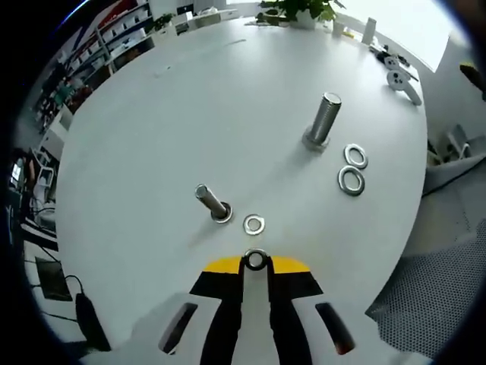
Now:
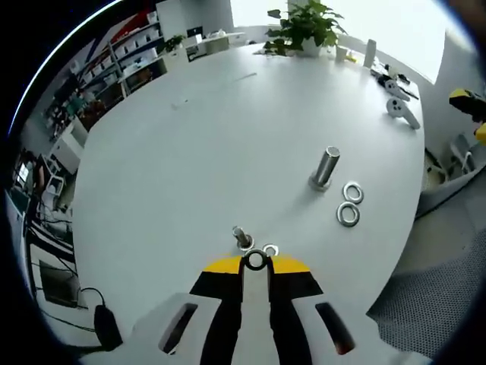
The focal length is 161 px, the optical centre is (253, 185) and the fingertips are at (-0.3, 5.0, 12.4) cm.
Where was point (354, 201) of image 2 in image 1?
[357, 165]
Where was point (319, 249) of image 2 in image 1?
[317, 221]
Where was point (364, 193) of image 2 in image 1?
[369, 159]
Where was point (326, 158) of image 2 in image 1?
[324, 106]
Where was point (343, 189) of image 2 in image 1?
[344, 151]
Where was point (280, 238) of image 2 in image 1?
[269, 207]
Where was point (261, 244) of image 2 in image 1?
[242, 216]
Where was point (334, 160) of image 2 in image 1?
[335, 108]
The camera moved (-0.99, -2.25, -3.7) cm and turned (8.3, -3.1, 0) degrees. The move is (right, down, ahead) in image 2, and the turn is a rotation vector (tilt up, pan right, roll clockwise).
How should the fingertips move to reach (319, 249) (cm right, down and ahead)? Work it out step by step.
In image 1: (317, 221)
Lens distortion: too large to triangulate
Depth by eye ≈ 17.2 cm
Right of the camera ≈ 8.0 cm
Down from the camera ≈ 7.7 cm
From the fingertips = (right, down, depth) - fingertips = (8.0, 7.7, 17.2) - (-0.3, 5.0, 12.4) = (8.3, 2.7, 4.8) cm
Between the fingers? no
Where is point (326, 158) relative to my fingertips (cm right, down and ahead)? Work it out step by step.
In image 1: (324, 106)
Lens distortion: too large to triangulate
Depth by eye ≈ 16.9 cm
Right of the camera ≈ 8.3 cm
Down from the camera ≈ -3.1 cm
From the fingertips = (right, down, depth) - fingertips = (8.3, -3.1, 16.9) - (-0.3, 5.0, 12.4) = (8.6, -8.1, 4.5) cm
Between the fingers? no
